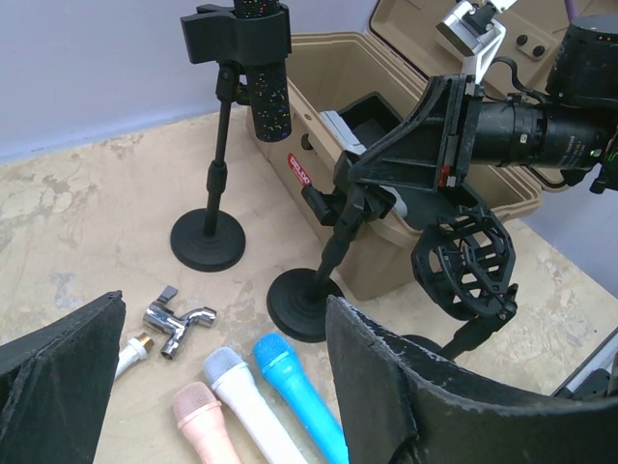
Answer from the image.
Operator: If the photo is rotated 90 degrees clockwise, which ends up farther right: the black microphone at (267, 74) or the pink microphone at (197, 406)?
Robot: The black microphone
Operator: If a banner gradually covered the image from the top down, which of the black microphone at (267, 74) or the pink microphone at (197, 406) would be hidden first?
Robot: The black microphone
